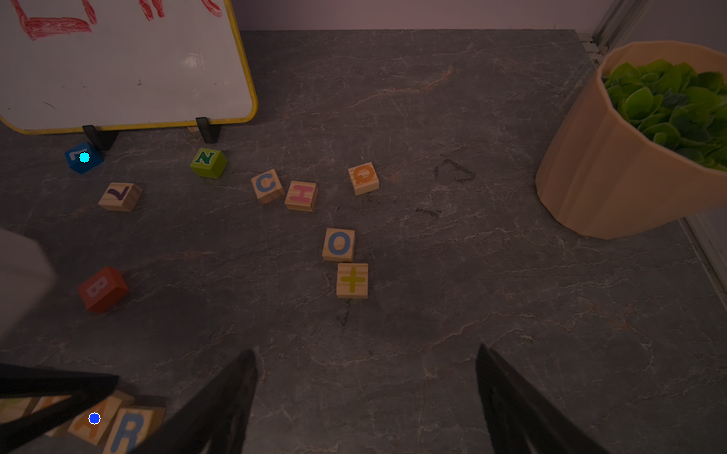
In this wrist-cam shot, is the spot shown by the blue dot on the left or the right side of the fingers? Left.
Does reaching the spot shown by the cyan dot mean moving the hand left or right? Left.
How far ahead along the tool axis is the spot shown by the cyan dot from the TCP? ~259 millimeters.
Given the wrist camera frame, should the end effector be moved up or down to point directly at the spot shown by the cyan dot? Up.
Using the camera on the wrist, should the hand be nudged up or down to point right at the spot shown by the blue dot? Down.
